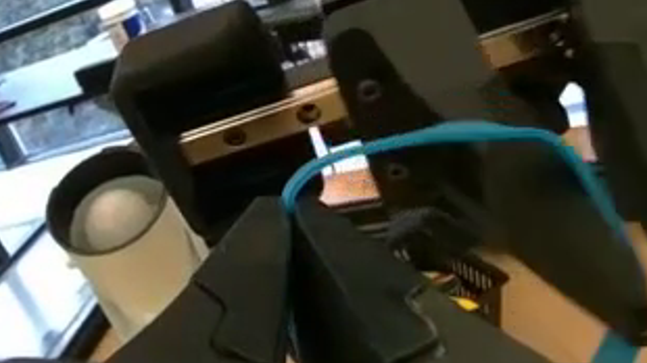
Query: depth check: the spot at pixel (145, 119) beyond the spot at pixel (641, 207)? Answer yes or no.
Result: Yes.
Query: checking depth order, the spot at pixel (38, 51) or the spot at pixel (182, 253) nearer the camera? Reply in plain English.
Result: I'd say the spot at pixel (182, 253).
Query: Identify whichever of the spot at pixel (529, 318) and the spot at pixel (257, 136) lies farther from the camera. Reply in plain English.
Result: The spot at pixel (529, 318), I'd say.
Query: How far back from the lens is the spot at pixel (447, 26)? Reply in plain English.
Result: The spot at pixel (447, 26) sits about 5.7 inches away.
